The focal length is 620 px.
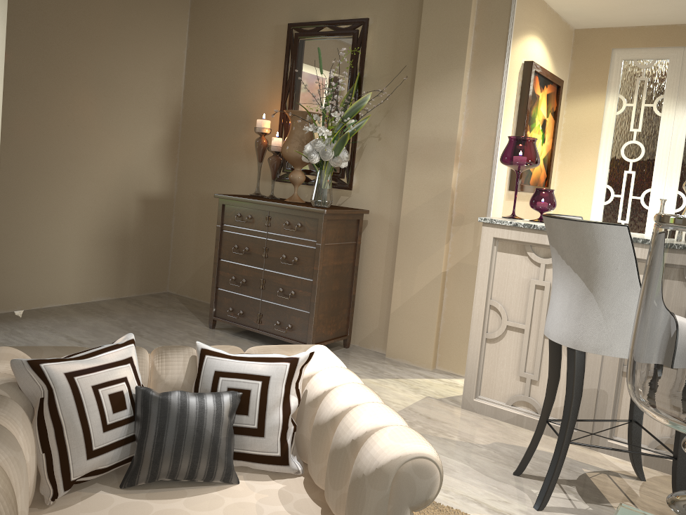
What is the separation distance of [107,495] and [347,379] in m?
0.54

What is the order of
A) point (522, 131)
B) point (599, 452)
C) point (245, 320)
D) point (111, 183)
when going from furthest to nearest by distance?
point (111, 183)
point (245, 320)
point (522, 131)
point (599, 452)

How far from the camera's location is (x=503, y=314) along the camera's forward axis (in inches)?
108

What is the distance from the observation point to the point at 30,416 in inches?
47.6

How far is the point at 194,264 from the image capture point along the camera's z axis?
4469 millimetres

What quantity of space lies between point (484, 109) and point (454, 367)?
137 centimetres

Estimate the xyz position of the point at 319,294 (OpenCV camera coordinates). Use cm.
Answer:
(-13, 19, 331)

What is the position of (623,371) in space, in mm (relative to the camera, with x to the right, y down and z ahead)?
(1106, 448, 2482)

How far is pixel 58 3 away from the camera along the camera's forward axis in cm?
359

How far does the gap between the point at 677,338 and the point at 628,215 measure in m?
3.31

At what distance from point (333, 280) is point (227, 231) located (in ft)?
2.37

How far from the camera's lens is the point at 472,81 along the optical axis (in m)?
3.20

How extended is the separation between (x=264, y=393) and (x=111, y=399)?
1.02 ft

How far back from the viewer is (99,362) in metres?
1.27

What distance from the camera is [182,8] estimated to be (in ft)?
14.2

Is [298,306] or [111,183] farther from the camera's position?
[111,183]

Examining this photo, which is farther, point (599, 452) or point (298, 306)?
point (298, 306)

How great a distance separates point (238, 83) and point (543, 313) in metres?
2.57

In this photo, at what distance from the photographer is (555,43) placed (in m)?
3.64

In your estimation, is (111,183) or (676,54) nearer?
(676,54)

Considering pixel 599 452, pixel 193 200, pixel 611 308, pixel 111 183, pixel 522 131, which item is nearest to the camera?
pixel 611 308

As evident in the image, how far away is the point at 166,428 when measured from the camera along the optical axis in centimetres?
124

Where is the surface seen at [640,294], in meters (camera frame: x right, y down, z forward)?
(0.43, 0.05, 0.90)
